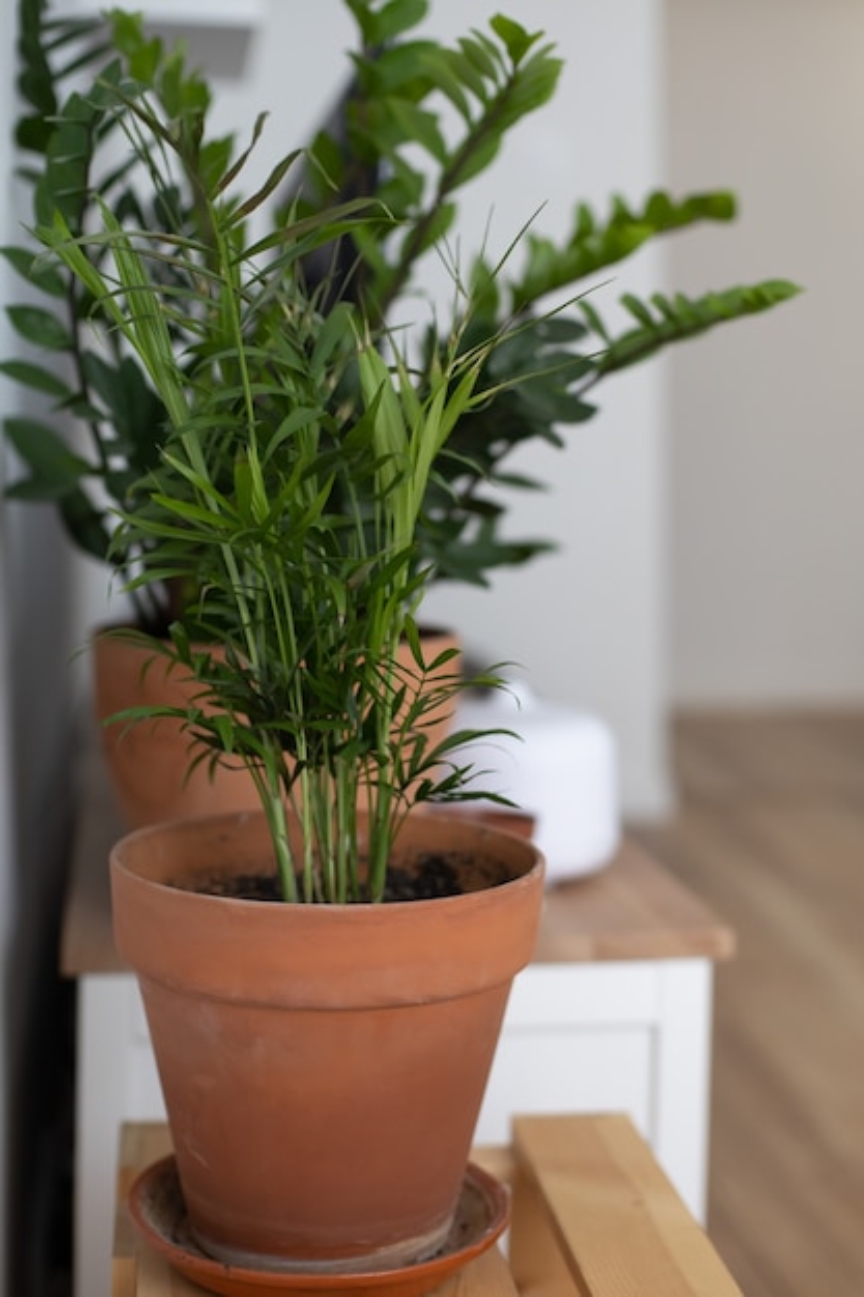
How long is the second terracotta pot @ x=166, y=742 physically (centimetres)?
20
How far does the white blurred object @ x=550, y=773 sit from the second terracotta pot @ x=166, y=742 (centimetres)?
36
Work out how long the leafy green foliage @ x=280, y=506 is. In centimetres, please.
36
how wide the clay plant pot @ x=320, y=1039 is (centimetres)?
20
